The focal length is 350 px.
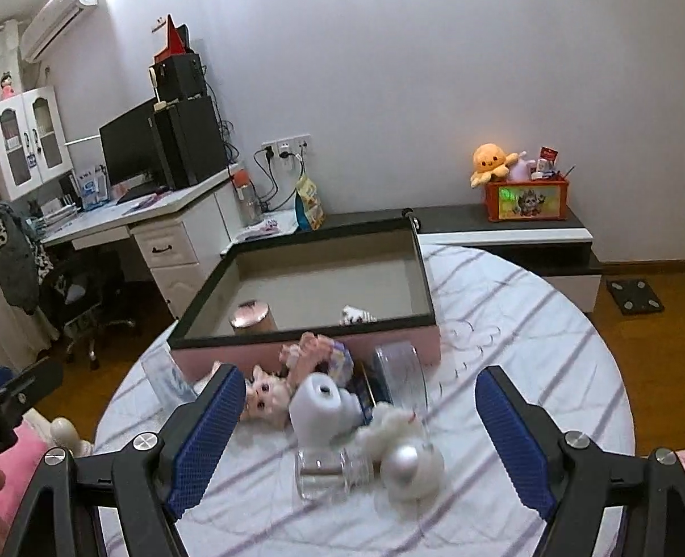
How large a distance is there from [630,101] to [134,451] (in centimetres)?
177.0

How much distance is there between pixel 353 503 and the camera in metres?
0.213

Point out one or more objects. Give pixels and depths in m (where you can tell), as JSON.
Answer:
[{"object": "small block toy", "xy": [356, 314], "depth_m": 0.333}, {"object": "clear round tub", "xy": [400, 377]}]

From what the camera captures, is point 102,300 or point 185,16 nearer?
point 185,16

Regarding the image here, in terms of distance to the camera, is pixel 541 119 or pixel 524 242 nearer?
pixel 524 242

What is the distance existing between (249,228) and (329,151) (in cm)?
49.8

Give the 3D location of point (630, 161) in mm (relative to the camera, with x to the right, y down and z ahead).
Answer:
(1288, -530, 1111)

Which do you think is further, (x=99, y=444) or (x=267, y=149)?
(x=267, y=149)

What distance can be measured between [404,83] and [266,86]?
0.606 metres

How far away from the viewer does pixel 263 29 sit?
122.8cm

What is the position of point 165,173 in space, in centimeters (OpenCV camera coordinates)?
(-76.1, -44.8, 131.8)

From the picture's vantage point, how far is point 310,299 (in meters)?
0.453

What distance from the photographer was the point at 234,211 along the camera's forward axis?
1525 mm

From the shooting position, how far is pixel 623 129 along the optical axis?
3.460ft

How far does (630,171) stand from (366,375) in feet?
5.340

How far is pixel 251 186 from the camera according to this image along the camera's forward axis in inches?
61.04

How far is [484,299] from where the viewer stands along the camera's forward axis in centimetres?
38.0

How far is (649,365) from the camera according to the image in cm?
90.1
